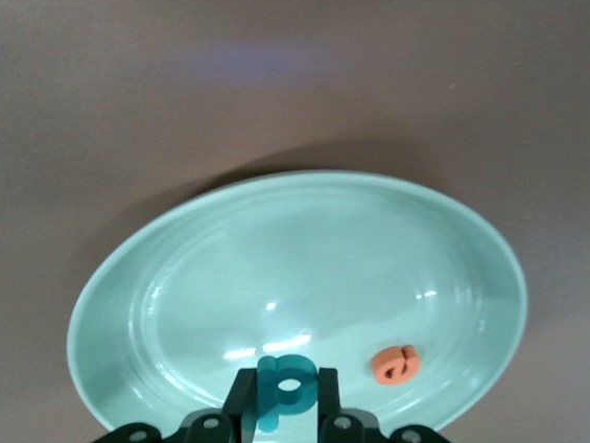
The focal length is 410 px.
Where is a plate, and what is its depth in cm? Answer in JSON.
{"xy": [332, 267], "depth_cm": 17.6}
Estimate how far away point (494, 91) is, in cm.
14.3
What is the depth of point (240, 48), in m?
0.12
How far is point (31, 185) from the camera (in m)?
0.14
